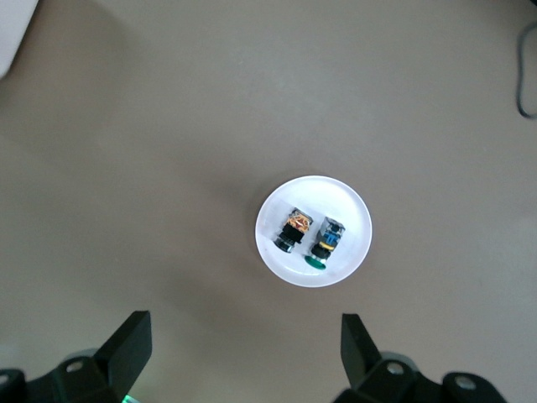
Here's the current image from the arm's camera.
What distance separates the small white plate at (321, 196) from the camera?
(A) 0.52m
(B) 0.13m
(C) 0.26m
A
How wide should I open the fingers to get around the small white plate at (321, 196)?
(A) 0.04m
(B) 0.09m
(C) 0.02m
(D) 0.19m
D
